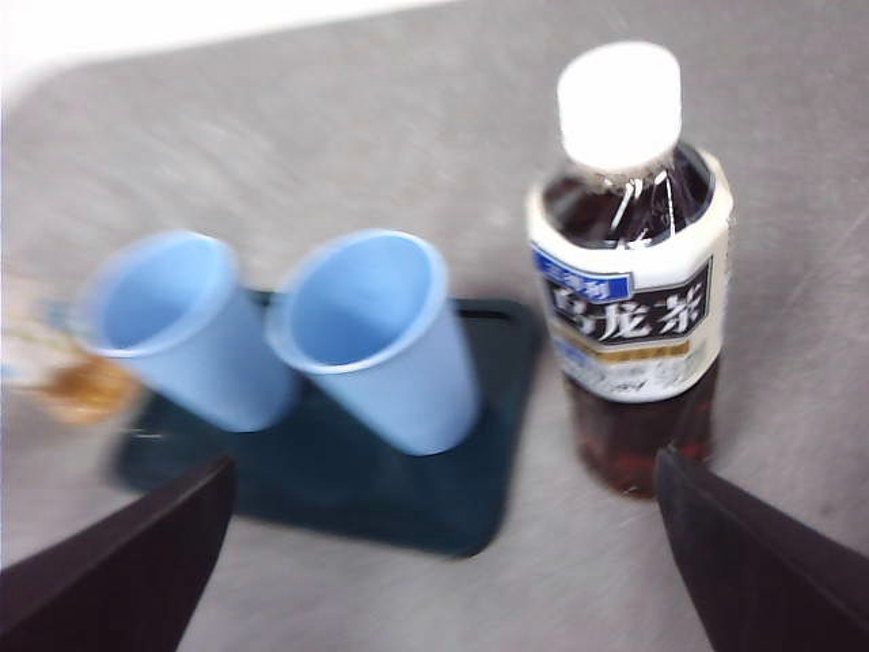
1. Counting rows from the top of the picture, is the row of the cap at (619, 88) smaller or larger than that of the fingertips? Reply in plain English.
The row number is smaller for the cap at (619, 88).
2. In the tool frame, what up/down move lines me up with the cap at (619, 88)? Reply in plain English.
For the arm to point straight at the cap at (619, 88), its up/down shift in gripper coordinates is 7.1 centimetres up.
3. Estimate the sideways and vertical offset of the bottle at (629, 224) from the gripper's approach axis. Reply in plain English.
To center the bottle at (629, 224) on the tool axis, the gripper moves 5.0 centimetres right and 3.6 centimetres up.
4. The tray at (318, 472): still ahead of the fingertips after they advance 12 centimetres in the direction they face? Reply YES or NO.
YES
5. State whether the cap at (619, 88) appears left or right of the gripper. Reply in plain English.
Horizontally, the cap at (619, 88) is offset from the gripper to the right.
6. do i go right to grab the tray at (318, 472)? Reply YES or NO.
NO
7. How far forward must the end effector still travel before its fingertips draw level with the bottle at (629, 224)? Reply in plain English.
In the pointing direction, the distance still to close between the jaws and the bottle at (629, 224) is 6.4 centimetres.
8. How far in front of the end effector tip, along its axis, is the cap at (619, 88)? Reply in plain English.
The axial distance from the jaws to the cap at (619, 88) is 6.3 centimetres.
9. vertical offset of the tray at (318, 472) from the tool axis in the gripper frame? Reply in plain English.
The up/down offset of the tray at (318, 472) from the tool axis, in gripper coordinates, is 13.8 centimetres down.
